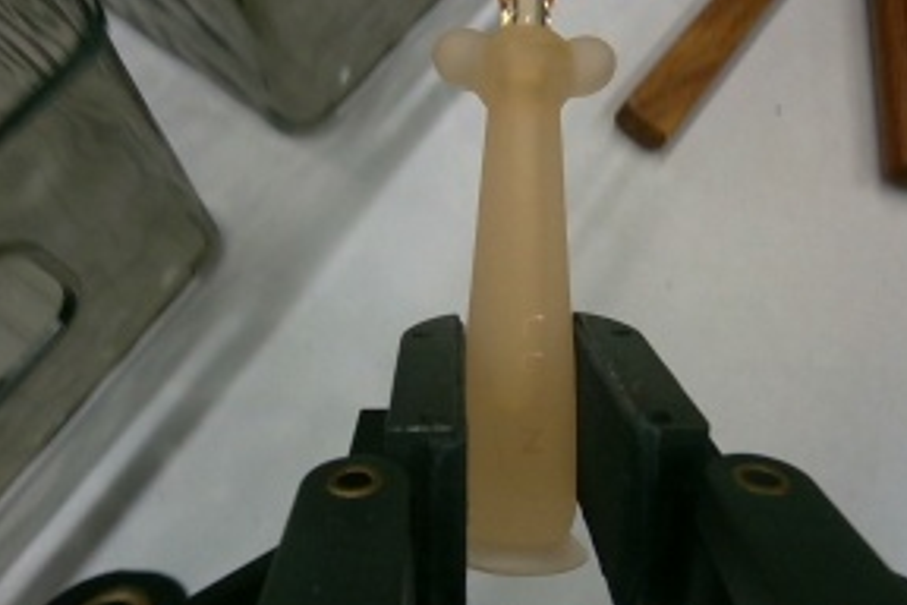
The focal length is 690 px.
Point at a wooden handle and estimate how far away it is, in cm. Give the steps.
Pixel: (653, 115)
Endpoints: (693, 20), (732, 53)
Size in pixels = sqrt((732 - 693)^2 + (53 - 20)^2) = 51 px
Actual size ≈ 1.4 cm
Distance = focal length * actual size / size in pixels = 690 * 1.4 / 51 = 18.9 cm
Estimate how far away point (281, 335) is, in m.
0.167
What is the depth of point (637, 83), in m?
0.196
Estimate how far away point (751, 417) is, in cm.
16.8
